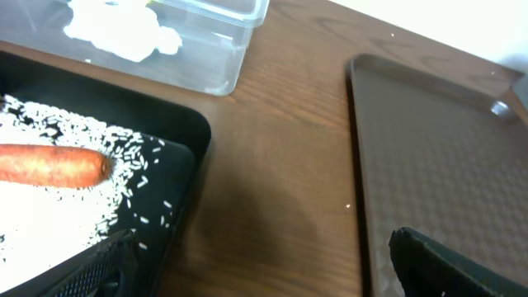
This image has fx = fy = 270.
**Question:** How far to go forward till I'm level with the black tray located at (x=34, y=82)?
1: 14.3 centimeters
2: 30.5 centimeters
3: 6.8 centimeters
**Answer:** 1

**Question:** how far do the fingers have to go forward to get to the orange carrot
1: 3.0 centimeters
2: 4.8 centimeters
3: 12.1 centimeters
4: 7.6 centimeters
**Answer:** 4

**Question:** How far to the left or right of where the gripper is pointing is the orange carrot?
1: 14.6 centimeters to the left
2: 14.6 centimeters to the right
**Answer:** 1

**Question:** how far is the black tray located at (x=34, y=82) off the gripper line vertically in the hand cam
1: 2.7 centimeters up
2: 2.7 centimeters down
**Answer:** 1

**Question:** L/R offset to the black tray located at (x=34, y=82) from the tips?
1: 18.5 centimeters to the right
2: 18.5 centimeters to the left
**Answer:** 2

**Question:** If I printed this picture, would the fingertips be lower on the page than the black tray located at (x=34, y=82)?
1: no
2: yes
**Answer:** 2

